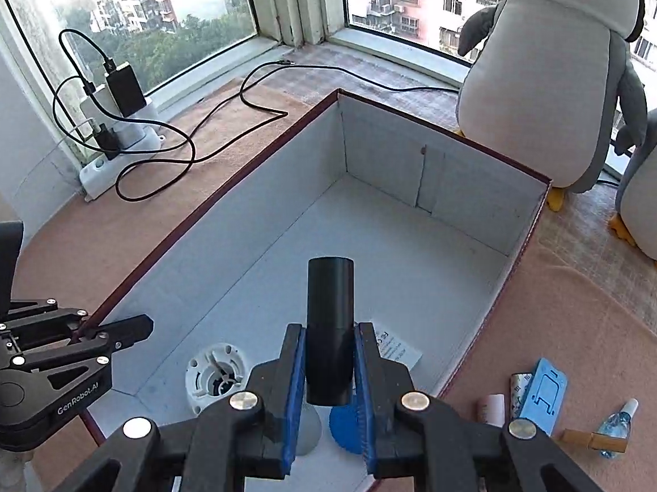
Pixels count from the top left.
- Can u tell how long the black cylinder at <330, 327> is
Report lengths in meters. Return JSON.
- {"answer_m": 0.053}
